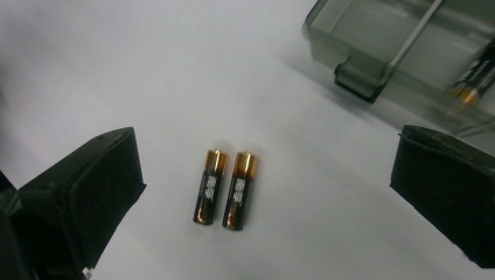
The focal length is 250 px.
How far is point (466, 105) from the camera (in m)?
0.108
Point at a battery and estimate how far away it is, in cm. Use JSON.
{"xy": [215, 162], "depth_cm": 16.9}
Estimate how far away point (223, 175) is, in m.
0.177
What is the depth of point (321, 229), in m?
0.156
